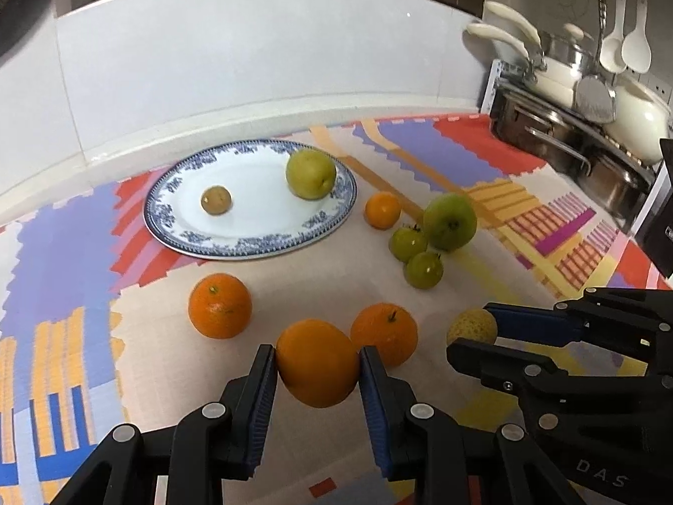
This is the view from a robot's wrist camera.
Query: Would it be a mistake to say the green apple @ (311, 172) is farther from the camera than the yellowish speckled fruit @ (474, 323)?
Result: No
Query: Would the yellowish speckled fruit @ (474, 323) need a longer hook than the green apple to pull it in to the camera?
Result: No
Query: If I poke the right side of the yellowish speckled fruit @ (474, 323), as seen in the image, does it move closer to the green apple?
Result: Yes
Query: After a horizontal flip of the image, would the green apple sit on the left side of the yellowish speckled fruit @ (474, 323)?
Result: No
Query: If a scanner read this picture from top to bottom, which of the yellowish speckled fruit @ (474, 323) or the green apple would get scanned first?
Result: The green apple
